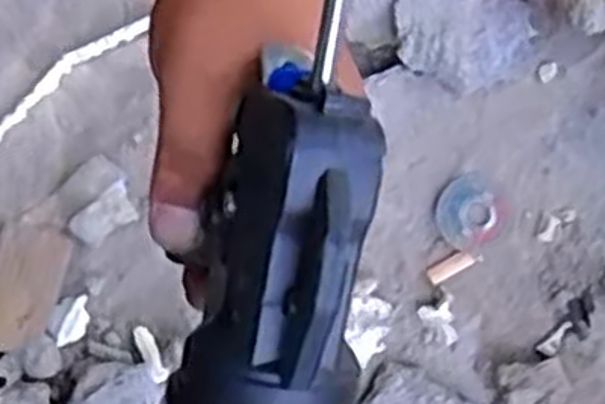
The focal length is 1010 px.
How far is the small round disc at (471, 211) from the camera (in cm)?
63.0
